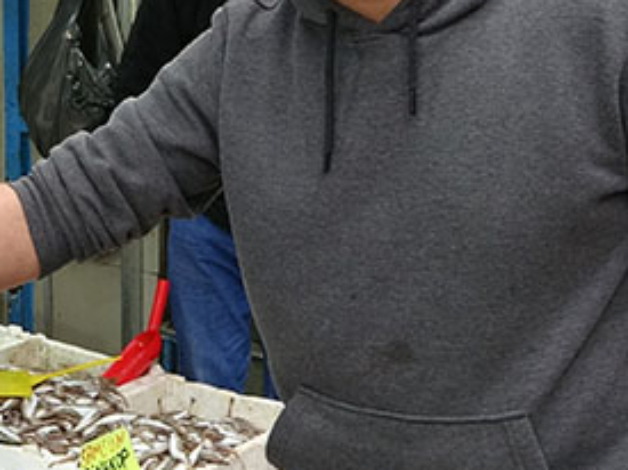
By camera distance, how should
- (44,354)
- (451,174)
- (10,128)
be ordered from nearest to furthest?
(451,174) → (44,354) → (10,128)

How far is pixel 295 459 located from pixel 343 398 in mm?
138

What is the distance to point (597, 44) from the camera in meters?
1.72

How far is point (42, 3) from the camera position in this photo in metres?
5.82

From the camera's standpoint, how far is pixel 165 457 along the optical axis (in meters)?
3.47

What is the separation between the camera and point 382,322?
5.75 ft

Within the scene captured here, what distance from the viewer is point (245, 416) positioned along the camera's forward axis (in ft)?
12.8

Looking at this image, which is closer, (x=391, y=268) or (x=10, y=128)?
(x=391, y=268)

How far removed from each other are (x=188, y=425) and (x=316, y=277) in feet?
6.83

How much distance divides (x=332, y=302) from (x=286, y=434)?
23 centimetres

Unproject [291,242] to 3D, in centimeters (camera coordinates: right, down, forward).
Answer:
(-3, 1, 181)

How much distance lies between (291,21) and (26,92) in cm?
364

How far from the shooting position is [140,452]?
3496 mm

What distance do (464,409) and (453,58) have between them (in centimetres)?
47

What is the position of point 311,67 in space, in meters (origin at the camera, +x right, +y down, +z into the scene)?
(0.00, -0.24, 1.84)

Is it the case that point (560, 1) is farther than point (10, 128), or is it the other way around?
point (10, 128)

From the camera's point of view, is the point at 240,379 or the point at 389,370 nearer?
the point at 389,370

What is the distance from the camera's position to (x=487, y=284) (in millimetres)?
1724

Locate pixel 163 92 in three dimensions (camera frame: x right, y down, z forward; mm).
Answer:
(-244, -233, 2020)

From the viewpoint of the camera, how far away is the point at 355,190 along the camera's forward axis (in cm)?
176

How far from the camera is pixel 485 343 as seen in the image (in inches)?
68.4

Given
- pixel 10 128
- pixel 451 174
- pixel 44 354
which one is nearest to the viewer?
pixel 451 174

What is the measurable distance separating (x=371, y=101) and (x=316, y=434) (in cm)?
48
